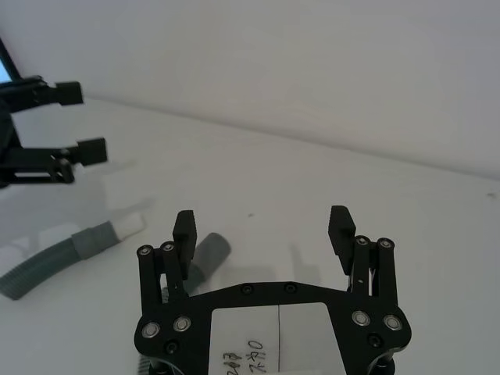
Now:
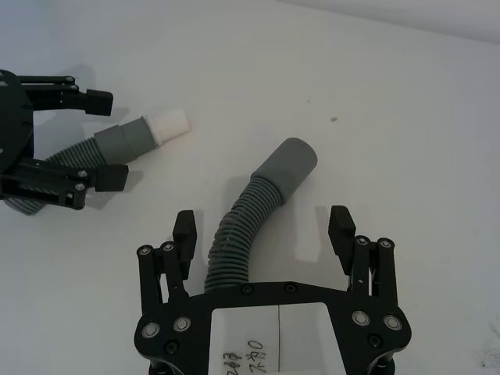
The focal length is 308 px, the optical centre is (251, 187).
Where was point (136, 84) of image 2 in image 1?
[99, 197]
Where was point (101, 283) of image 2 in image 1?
[55, 352]
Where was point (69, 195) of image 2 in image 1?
moved
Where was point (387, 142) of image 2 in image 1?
[278, 239]
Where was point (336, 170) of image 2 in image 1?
[241, 261]
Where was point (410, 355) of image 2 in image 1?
out of view
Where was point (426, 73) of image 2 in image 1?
[311, 188]
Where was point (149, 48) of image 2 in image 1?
[113, 168]
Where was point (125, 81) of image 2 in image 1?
[91, 195]
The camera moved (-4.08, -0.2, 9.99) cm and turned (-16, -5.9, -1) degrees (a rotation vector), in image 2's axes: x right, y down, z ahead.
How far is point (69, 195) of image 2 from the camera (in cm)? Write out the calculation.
Match in image 1: it moved, so can't triangulate
Estimated depth ≈ 16.9 cm
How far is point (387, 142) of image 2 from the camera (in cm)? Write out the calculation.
Match in image 1: (278, 239)
Lens distortion: small
With the camera's turn undone = (278, 239) rotated by (16, 5.9, 1) degrees = (310, 153)
Parallax in x = 310 − 387 = -77 px
Pixels from centre = 310 − 251 = 59 px
Depth = (focal length × move right − pixels from centre × move ahead) ÷ parallax = (308 × (-4.08) − 59 × 9.99) ÷ (-77) = (-1256.64 − 589.41) ÷ (-77) = -1846.05 ÷ (-77) = 24.0 cm
